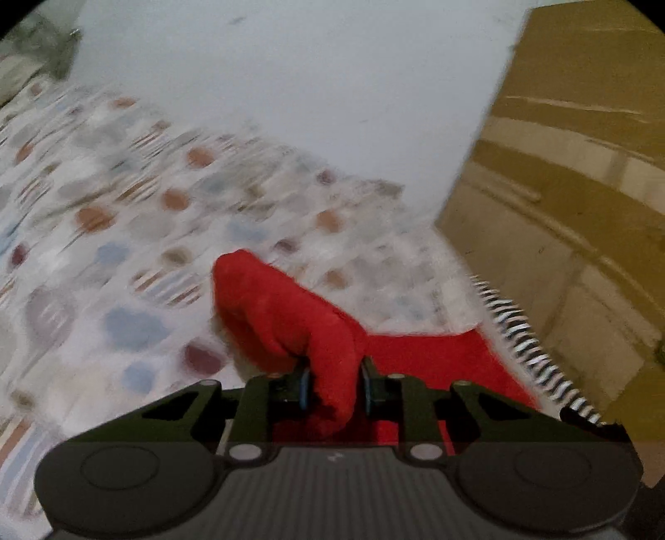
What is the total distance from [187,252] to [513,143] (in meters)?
1.45

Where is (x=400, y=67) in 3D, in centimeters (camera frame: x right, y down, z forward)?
(31.7, -110.4, 122.5)

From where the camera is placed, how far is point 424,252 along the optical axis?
2.360 ft

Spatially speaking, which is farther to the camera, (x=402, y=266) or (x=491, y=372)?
(x=402, y=266)

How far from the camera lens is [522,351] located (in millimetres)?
662

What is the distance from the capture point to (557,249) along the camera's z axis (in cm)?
89.6

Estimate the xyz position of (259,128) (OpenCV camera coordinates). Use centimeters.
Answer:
(-36.8, -76.6, 130.0)

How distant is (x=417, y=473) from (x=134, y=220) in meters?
0.48

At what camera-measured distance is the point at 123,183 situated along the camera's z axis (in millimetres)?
388

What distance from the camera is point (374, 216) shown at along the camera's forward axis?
72.7 centimetres

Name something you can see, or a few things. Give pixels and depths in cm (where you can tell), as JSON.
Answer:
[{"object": "patterned duvet", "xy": [125, 249], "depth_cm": 33.1}, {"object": "red fleece garment", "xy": [287, 316]}]

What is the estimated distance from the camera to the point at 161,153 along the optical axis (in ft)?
1.63

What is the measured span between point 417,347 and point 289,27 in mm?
1499

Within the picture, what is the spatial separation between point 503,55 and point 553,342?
158.1 centimetres

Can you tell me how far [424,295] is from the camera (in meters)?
0.60

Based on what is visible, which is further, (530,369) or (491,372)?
(530,369)

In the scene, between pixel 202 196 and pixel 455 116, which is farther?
pixel 455 116

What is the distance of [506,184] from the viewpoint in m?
1.19
